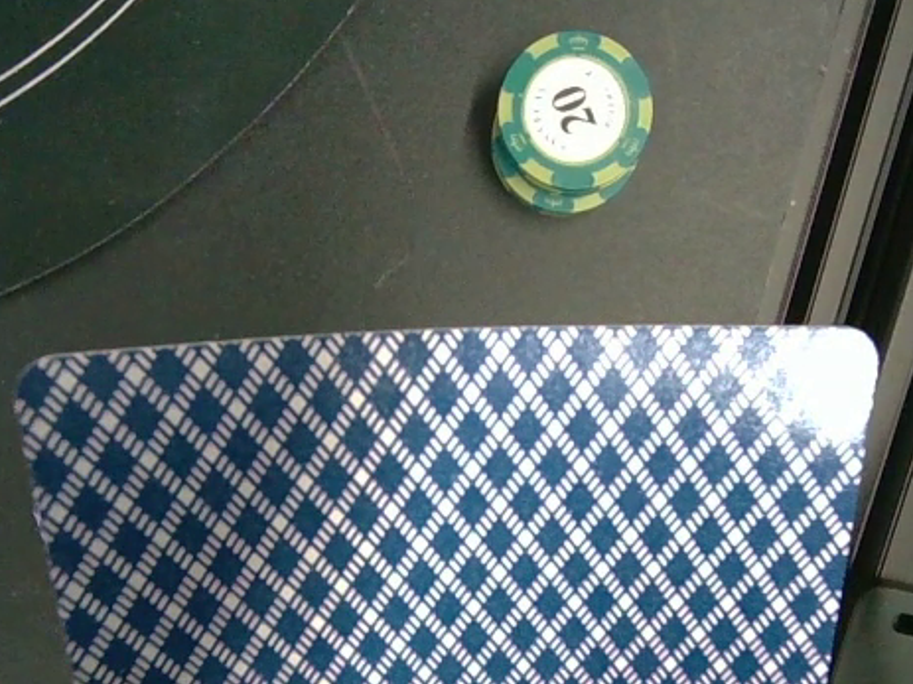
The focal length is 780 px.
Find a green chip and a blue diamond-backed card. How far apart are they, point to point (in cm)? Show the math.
Green chip: at (574, 101), depth: about 19.8 cm
Blue diamond-backed card: at (442, 604), depth: about 6.5 cm
Gap in the image plane: about 10.1 cm
Depth gap = 19.8 - 6.5 = 13.3 cm
Total distance = sqrt(gap in the image plane^2 + depth gap^2) = sqrt(10.1^2 + 13.3^2) = 16.7 cm
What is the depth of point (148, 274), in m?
0.22
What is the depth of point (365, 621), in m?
0.07
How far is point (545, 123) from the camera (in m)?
0.20
